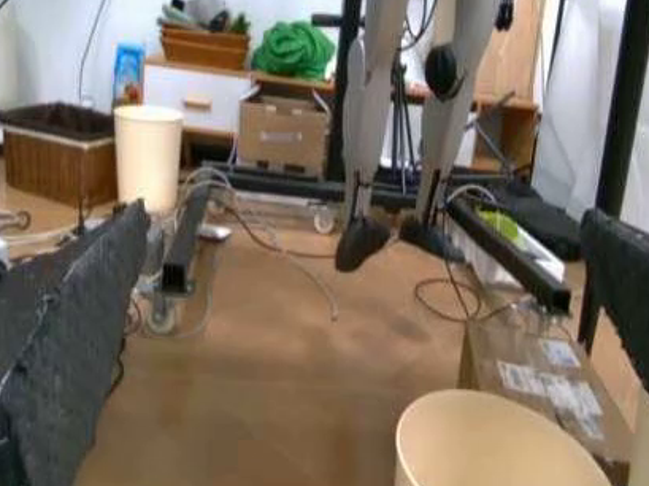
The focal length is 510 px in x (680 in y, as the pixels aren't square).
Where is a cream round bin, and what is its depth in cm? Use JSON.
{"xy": [505, 478], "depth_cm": 63.9}
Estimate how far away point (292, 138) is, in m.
2.159
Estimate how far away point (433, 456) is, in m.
0.651
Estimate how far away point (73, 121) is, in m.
2.151
